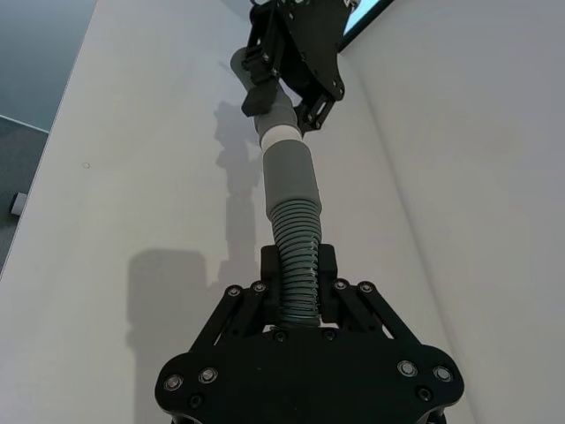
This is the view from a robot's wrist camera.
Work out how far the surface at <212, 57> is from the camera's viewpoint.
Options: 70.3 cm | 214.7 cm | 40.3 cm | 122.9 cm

40.3 cm

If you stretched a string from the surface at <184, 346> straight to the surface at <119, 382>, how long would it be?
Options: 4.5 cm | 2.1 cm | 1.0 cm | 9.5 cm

4.5 cm

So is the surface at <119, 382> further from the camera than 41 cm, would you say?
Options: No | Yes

No

